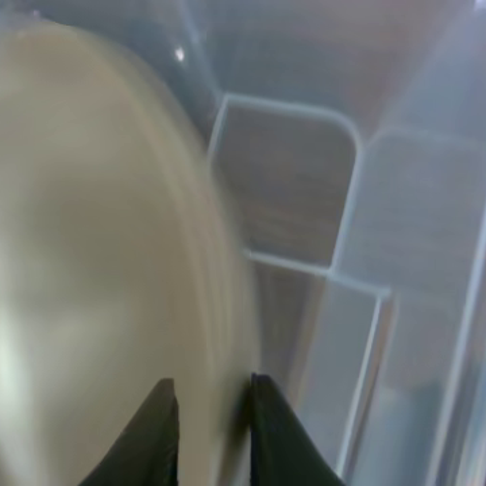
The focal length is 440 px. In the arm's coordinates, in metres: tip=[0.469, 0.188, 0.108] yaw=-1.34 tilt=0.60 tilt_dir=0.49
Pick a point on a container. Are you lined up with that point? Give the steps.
Container: at (373, 107)
Going straight down, the gripper lands at: (245, 351)
Gap right in the image ~ 0.062 m
Gap up in the image ~ 0.116 m
Image right, in the arm's axes = (cos(yaw), sin(yaw)) = (cos(-1.34), sin(-1.34)) = (0.229, -0.973)
Image up, in the arm's axes = (-sin(yaw), cos(yaw)) = (0.973, 0.229)
Move = gap right * image right + gap up * image up = 0.062 * (0.229, -0.973) + 0.116 * (0.973, 0.229) = (0.127, -0.034) m
New position = tip + move = (0.469, 0.188) + (0.127, -0.034) = (0.596, 0.154) m
Length of the move = sqrt(0.127**2 + (-0.034)**2) = 0.131 m
Lined up (within 0.02 m)? 0.131 >= 0.02, so no
